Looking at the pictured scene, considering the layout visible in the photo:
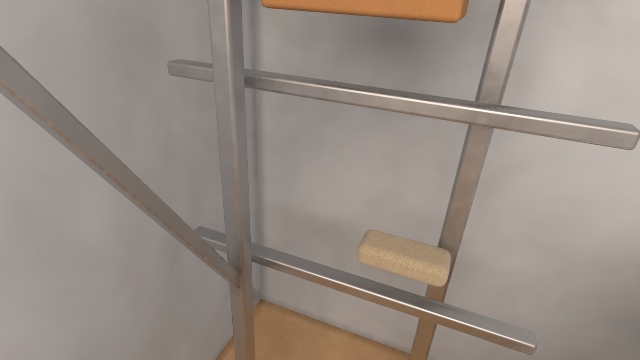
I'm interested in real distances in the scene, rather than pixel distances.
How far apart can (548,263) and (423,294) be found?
1.670ft

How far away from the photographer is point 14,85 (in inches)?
14.80

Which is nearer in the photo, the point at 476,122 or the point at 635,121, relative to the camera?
the point at 476,122

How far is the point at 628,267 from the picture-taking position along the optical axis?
1229mm

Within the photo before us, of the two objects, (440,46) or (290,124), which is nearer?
(440,46)

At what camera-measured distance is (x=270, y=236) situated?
181.1 centimetres

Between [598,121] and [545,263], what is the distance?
911 mm

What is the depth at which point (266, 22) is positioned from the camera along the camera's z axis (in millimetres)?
1362

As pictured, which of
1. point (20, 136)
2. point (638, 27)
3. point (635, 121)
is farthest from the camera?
point (635, 121)

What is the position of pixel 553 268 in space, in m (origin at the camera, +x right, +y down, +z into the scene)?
(0.859, 0.326, 1.329)

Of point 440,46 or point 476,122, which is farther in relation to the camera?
point 440,46

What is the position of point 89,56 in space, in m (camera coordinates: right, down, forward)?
(-0.521, -0.279, 0.817)

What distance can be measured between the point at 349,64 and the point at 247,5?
43.2 cm

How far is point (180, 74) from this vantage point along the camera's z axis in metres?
0.861

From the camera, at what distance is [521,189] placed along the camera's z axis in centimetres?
125.8

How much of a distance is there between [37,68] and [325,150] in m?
0.972

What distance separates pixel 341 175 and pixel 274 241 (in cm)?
54.9

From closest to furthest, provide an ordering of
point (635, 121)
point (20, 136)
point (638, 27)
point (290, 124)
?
point (20, 136) → point (638, 27) → point (635, 121) → point (290, 124)

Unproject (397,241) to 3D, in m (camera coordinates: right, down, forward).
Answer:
(0.194, 0.154, 0.902)

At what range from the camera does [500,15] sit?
2.189 ft

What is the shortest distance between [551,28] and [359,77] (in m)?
0.594

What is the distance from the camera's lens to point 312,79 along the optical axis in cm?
77.0

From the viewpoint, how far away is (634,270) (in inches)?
48.26
